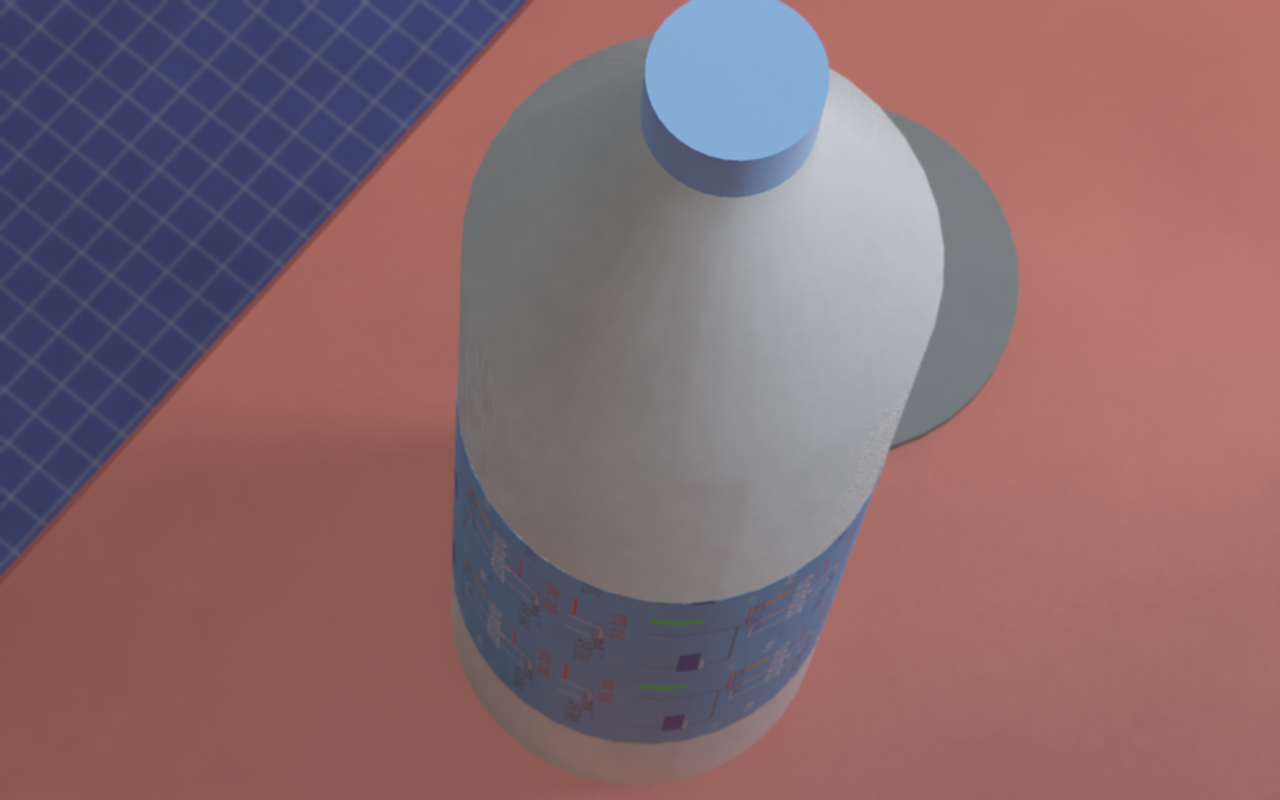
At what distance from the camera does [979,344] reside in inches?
36.60

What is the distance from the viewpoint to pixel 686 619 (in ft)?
2.487

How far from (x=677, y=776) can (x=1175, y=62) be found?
228mm

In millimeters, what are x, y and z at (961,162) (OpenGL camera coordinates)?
(80, 59, -945)

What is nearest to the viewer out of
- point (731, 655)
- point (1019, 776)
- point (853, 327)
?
point (853, 327)

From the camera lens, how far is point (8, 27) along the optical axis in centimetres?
194.4

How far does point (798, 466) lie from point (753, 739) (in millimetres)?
227

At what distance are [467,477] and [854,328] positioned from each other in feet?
0.424

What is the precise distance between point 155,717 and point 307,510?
0.062 meters

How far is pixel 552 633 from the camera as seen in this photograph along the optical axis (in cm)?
79.2

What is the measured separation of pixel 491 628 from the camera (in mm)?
829

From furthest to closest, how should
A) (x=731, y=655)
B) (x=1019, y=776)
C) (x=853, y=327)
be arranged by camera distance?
(x=1019, y=776)
(x=731, y=655)
(x=853, y=327)

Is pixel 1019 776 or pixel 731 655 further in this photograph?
pixel 1019 776

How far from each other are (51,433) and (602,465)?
1230mm

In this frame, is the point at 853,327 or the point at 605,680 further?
the point at 605,680

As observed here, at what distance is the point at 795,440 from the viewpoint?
67.1 centimetres

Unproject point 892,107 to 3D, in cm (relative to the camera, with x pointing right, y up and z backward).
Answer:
(6.4, 7.4, -95.4)

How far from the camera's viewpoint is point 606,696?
820 mm

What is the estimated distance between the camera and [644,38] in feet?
2.285

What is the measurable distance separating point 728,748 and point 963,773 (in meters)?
0.059

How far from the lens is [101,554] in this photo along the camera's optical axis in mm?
904

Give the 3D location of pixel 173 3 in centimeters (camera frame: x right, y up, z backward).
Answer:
(-24.1, 20.5, -195.4)
